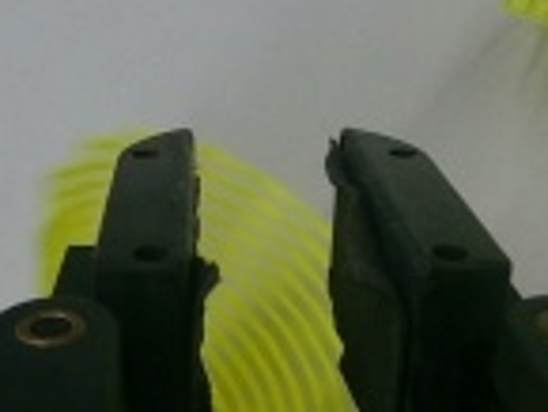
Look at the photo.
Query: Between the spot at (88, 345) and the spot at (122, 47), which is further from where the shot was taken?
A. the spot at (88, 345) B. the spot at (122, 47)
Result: B
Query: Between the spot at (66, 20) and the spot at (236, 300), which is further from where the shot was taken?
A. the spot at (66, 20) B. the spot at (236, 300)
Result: A
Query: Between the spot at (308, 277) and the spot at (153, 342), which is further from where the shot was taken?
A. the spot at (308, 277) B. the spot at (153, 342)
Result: A
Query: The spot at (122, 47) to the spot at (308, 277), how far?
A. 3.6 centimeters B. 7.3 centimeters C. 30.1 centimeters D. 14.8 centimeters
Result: B
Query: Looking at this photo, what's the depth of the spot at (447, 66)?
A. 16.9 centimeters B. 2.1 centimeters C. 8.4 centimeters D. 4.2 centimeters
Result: A
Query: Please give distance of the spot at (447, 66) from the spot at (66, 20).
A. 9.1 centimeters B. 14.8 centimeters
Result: A
